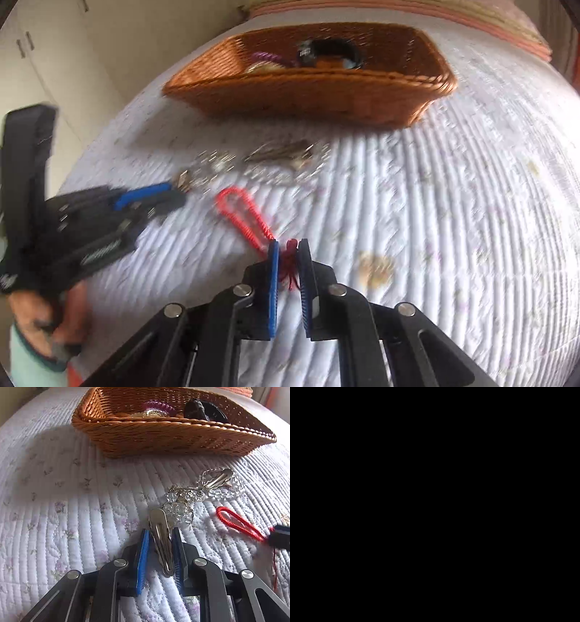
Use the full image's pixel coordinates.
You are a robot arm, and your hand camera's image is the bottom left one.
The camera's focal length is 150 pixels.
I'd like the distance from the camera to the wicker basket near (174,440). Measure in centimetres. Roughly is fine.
About 16 cm.
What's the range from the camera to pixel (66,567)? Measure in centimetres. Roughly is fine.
About 10 cm.
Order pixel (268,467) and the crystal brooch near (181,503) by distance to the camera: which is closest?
The crystal brooch near (181,503).
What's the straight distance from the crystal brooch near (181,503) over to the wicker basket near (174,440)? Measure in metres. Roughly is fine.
About 0.07 m.
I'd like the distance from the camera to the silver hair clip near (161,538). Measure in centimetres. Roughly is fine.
About 12 cm.
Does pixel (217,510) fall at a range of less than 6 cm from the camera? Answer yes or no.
No.
